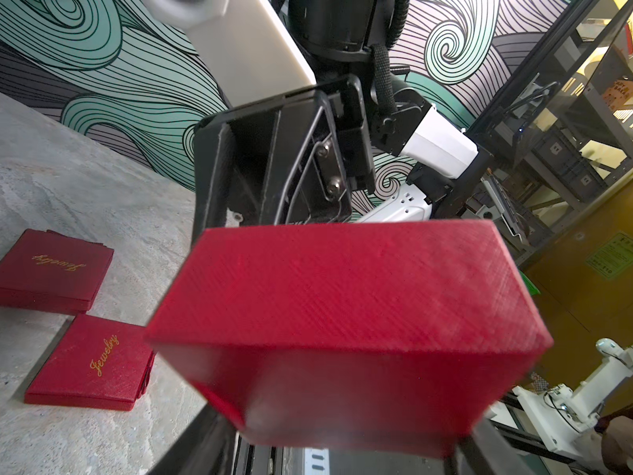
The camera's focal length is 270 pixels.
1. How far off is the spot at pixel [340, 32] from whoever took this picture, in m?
roughly 0.180 m
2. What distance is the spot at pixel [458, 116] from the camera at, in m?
roughly 0.620 m
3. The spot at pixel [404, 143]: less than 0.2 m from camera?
nope
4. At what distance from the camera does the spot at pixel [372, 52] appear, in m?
roughly 0.200 m
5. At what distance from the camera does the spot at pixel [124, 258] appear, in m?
roughly 0.422 m
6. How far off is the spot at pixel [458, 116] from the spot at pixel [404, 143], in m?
roughly 0.461 m
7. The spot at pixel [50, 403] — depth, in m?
roughly 0.268 m
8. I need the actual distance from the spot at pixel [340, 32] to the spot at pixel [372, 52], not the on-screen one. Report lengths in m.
roughly 0.032 m
